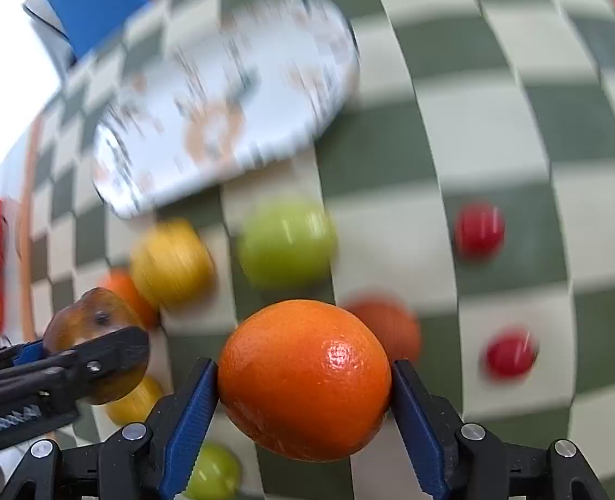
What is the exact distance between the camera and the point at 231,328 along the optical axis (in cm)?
25.1

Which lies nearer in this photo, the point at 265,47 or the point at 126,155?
the point at 265,47

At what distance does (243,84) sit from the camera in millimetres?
258

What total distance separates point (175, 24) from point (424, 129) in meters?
0.322

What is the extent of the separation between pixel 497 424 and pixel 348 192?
188 millimetres

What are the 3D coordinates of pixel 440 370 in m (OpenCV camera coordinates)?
(0.086, 0.075, 0.193)

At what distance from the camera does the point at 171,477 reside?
0.061 metres

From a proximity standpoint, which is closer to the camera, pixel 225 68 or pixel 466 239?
pixel 466 239

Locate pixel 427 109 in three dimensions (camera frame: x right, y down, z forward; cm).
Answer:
(8.3, -9.9, 21.0)

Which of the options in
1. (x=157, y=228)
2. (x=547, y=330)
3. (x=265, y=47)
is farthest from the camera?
(x=157, y=228)

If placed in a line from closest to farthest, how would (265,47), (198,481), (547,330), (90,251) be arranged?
1. (547,330)
2. (198,481)
3. (265,47)
4. (90,251)

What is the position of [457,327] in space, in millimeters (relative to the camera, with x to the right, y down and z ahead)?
(94, 47, 192)

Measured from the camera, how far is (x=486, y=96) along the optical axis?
0.194 meters

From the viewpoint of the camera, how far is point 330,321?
0.342 ft

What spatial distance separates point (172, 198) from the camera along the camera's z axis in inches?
11.18

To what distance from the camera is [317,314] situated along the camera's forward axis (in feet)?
0.351

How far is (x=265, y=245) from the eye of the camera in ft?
0.637

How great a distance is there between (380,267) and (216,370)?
0.438 ft

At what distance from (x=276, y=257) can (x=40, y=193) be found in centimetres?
46.7

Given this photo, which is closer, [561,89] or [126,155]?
[561,89]

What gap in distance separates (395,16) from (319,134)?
0.127 m

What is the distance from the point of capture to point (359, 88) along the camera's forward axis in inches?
9.00

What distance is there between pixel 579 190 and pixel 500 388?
5.57 inches
